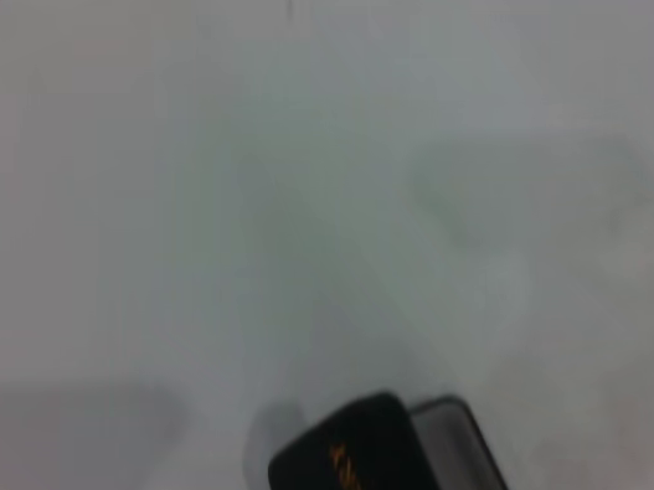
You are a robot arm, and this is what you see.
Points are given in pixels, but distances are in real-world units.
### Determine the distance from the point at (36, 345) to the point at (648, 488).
24.4 cm

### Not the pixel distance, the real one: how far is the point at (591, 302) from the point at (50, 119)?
25.1 cm

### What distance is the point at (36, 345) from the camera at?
29.7 cm

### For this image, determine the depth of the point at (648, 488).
29.5 cm

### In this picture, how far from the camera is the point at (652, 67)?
38.6 cm

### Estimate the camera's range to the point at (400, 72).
37.0 cm

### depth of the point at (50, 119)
34.2 cm

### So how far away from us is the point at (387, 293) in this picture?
31.9 cm

